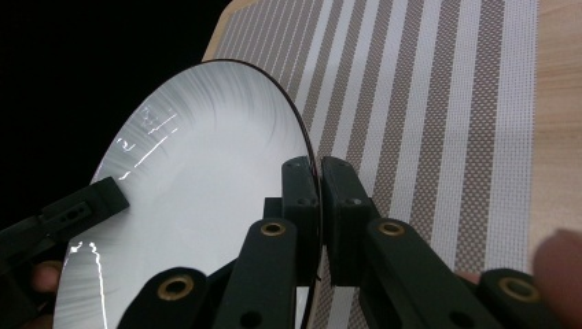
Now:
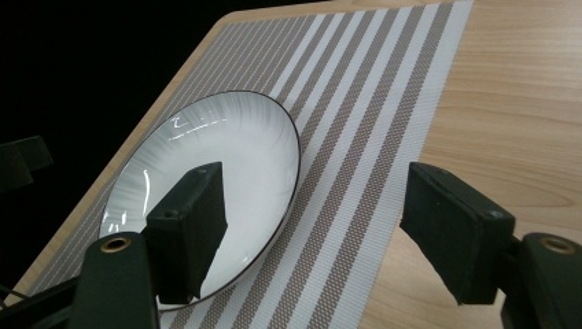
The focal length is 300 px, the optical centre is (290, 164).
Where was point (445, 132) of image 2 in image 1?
[564, 42]
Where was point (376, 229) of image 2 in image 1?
[504, 191]
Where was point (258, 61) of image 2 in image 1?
[280, 38]
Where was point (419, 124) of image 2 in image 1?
[517, 44]
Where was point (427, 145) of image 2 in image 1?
[541, 67]
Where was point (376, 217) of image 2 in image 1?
[498, 175]
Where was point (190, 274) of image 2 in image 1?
on the gripper
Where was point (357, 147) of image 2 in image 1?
[438, 96]
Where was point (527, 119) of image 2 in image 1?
out of view
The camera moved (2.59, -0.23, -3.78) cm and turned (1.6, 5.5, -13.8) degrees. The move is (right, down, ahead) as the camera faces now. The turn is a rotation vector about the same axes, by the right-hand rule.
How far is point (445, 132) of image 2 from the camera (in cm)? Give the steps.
Same point in image 1: (564, 42)
Lens distortion: small
With the camera's turn undone = (564, 42) rotated by (-1.6, -5.5, 13.8) degrees = (531, 120)
Shift in x = 531 − 445 = 86 px
Pixels from centre = 531 − 290 = 241 px
Depth = (focal length × move right − pixels from centre × move ahead) / shift = (300 × 2.59 − 241 × (-3.78)) / 86 = (777 − (-910.98)) / 86 = 1687.98 / 86 = 19.6 cm
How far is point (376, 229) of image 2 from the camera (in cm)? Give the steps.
Same point in image 1: (504, 191)
Lens distortion: small
With the camera's turn undone = (504, 191) rotated by (-1.6, -5.5, 13.8) degrees = (452, 242)
Shift in x = 452 − 376 = 76 px
Pixels from centre = 452 − 290 = 162 px
Depth = (focal length × move right − pixels from centre × move ahead) / shift = (300 × 2.59 − 162 × (-3.78)) / 76 = (777 − (-612.36)) / 76 = 1389.36 / 76 = 18.3 cm
